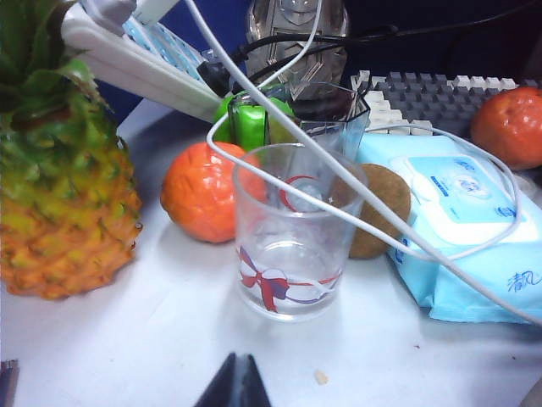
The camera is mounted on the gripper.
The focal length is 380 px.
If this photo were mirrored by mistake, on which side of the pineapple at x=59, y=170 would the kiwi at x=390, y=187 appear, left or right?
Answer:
Left.
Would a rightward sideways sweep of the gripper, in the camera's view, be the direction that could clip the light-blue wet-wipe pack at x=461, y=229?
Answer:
Yes.
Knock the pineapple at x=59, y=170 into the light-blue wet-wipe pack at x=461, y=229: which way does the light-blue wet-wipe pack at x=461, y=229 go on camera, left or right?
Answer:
Right.
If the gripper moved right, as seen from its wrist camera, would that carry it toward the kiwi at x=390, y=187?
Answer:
Yes.
